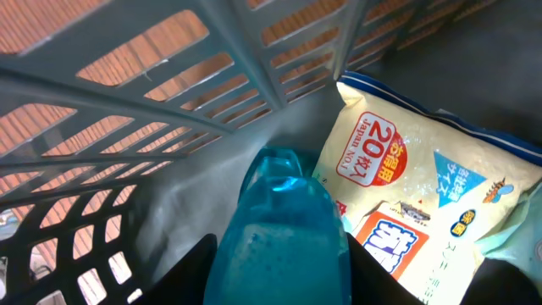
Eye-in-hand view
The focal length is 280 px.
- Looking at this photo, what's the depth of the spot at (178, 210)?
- about 20 centimeters
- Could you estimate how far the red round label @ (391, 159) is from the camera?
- about 15 centimeters
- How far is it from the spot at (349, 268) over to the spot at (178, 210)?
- about 16 centimeters
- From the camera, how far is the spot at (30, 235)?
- about 12 centimeters
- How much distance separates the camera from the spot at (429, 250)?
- about 16 centimeters
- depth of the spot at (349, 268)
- about 7 centimeters
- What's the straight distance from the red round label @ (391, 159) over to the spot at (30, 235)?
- about 18 centimeters
